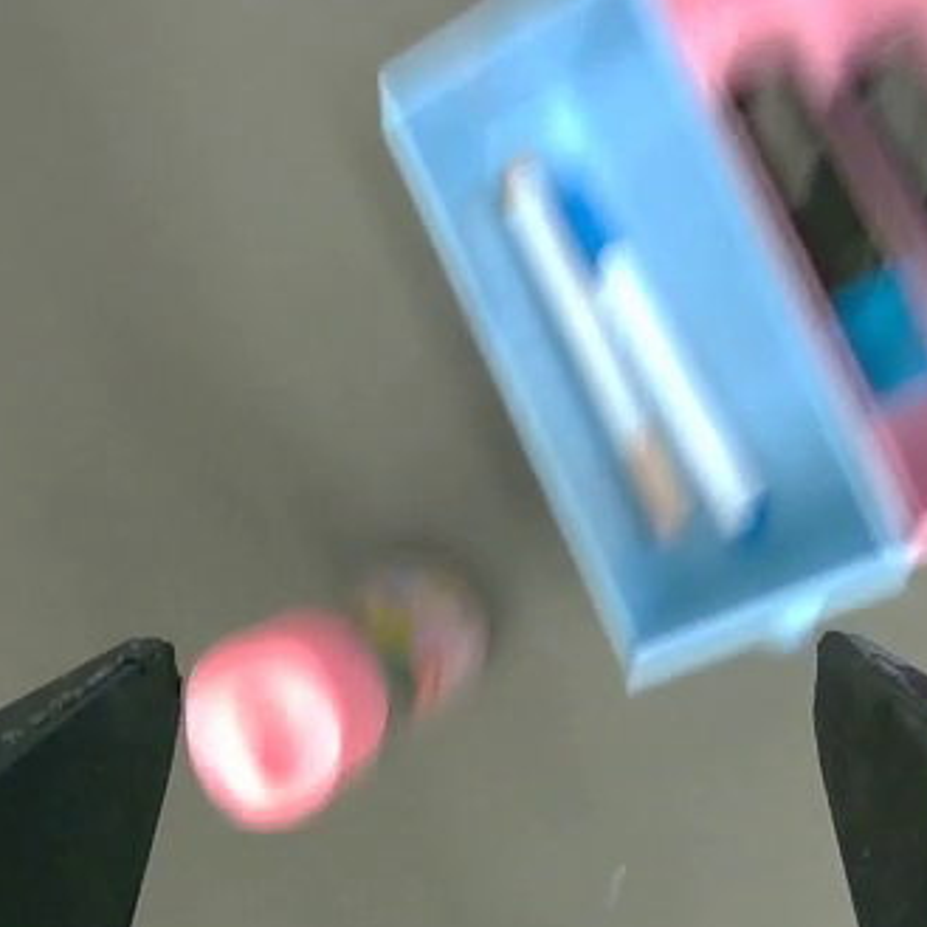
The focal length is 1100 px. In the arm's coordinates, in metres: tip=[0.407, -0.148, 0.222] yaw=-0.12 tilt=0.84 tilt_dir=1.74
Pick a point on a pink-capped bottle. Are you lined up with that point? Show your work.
Pink-capped bottle: at (283, 719)
Going straight down, the gripper lands at: (698, 532)
Error right in the image ≈ -0.077 m
Error up in the image ≈ -0.035 m
Image right, in the arm's axes = (cos(yaw), sin(yaw)) = (cos(-0.12), sin(-0.12)) = (0.993, -0.120)
Image up, in the arm's axes = (-sin(yaw), cos(yaw)) = (0.120, 0.993)
Move = error right · image right + error up · image up = -0.077 · (0.993, -0.120) + (-0.035) · (0.120, 0.993) = (-0.081, -0.026) m
New position = tip + move = (0.407, -0.148) + (-0.081, -0.026) = (0.326, -0.174) m
Length of the move = √((-0.081)² + (-0.026)²) = 0.085 m
Lined up (within 0.02 m)? 0.085 ≥ 0.02, so no
